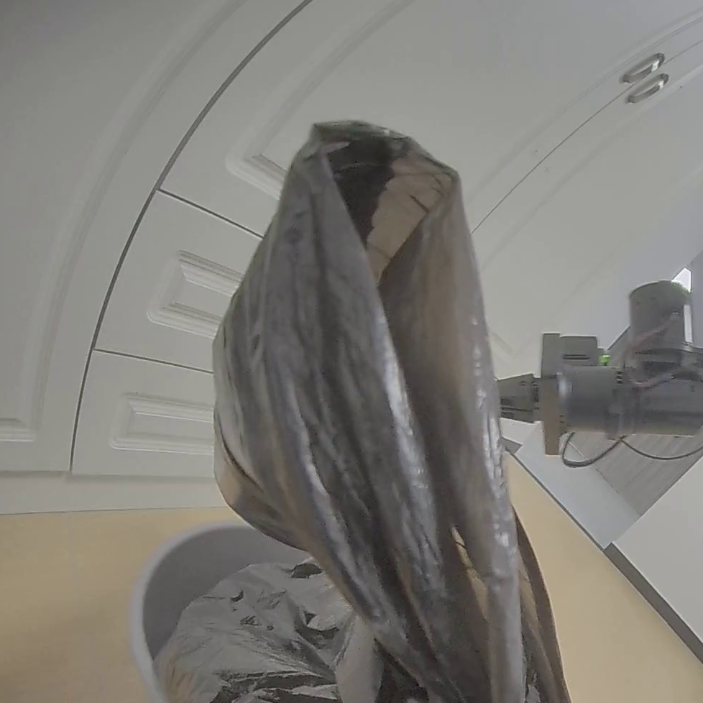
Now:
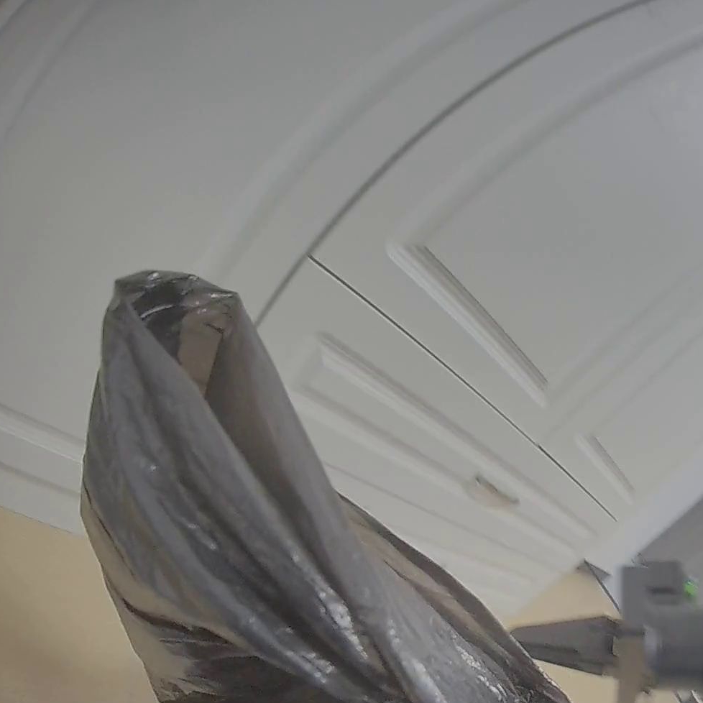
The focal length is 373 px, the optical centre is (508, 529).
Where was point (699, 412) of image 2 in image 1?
[565, 266]
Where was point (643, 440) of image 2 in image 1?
[511, 298]
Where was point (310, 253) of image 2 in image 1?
[159, 184]
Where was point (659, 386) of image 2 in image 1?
[517, 244]
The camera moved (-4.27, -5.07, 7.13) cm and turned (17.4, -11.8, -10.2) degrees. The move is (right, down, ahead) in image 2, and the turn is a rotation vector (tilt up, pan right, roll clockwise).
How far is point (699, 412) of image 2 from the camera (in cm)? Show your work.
Match in image 1: (565, 266)
Lens distortion: too large to triangulate
Estimated depth ≈ 69.9 cm
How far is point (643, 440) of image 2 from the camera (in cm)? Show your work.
Match in image 1: (511, 298)
Lens distortion: too large to triangulate
Estimated depth ≈ 68.6 cm
